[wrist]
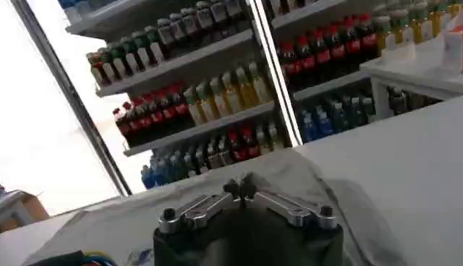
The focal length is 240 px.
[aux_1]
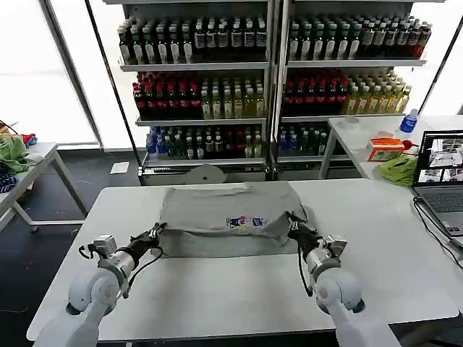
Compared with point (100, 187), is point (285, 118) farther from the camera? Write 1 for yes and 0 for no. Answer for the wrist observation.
0
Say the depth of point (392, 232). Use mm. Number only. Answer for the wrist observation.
239
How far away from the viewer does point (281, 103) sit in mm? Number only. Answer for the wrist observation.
1124
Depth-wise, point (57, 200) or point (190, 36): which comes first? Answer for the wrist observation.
point (190, 36)
